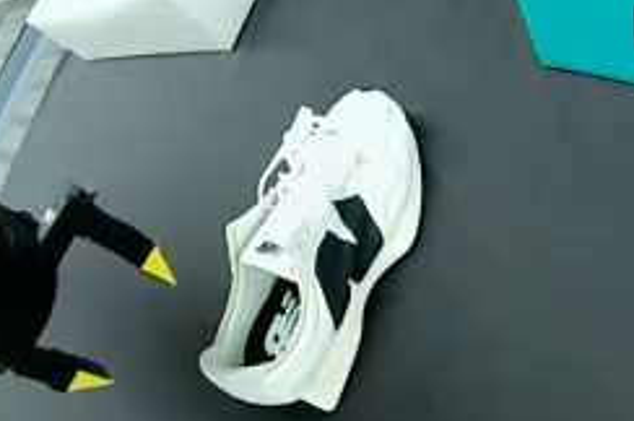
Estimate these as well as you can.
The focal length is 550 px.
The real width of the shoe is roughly 127 mm.
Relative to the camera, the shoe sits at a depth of 402 mm.
